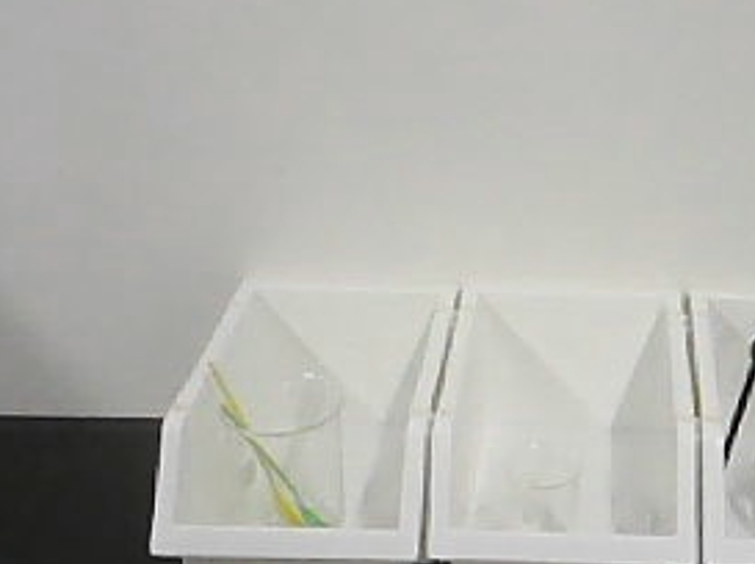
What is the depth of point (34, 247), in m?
0.97
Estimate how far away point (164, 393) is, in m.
1.01
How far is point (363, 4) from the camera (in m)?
0.88
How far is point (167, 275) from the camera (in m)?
0.96
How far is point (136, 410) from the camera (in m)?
1.01
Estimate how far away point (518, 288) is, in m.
0.96
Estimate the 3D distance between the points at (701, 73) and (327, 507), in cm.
37.7
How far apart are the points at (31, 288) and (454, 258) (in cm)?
30.9
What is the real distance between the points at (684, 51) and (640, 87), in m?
0.04
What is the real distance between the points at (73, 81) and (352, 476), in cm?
32.6
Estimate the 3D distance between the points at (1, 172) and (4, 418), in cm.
19.4
